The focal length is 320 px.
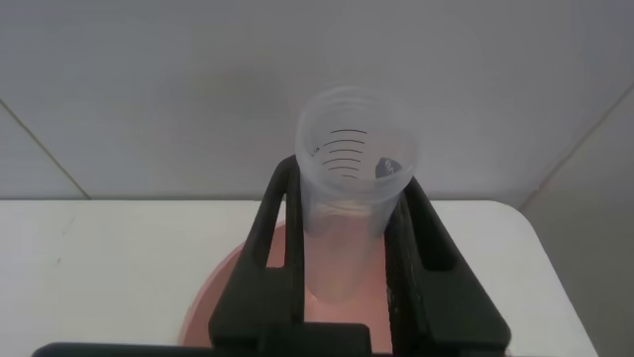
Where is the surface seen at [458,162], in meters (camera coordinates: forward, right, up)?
(0.257, 0.115, 0.016)

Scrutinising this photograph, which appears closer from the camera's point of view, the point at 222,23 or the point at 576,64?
the point at 222,23

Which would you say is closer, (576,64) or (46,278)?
(576,64)

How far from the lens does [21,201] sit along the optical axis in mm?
275

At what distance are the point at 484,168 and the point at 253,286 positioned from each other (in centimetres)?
24.8

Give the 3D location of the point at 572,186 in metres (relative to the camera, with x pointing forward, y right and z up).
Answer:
(0.269, 0.218, -0.004)

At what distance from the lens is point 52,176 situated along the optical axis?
0.845ft

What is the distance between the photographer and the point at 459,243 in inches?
10.30

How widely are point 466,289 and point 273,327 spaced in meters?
0.044

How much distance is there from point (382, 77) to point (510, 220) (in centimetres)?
18.1

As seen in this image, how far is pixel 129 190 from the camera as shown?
0.899 ft

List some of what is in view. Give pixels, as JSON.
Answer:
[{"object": "held tube", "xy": [343, 238]}, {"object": "clear graduated test tube", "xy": [354, 149]}]

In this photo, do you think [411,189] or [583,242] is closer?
[411,189]

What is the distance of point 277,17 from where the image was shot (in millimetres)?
164

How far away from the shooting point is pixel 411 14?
6.48 inches

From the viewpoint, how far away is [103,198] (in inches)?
11.11

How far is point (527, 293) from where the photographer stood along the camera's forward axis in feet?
0.777

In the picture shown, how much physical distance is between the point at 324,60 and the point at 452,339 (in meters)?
0.159
